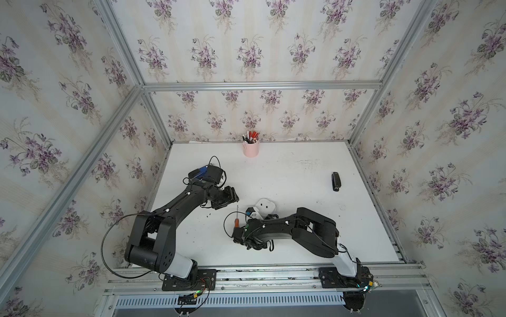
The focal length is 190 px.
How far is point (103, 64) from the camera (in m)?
0.741
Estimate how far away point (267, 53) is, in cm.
88.1
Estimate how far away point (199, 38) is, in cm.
82.7
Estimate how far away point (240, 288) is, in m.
0.737
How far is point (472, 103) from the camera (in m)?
0.605
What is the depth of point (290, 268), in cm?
78.3
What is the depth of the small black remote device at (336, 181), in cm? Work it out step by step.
Opposite edges: (336, 171), (336, 191)
Actual span ~ 11.0 cm
Apparent span = 191 - 171 = 20 px
Depth = focal length * actual span / apparent span = 190 * 11.0 / 20 = 104.5 cm
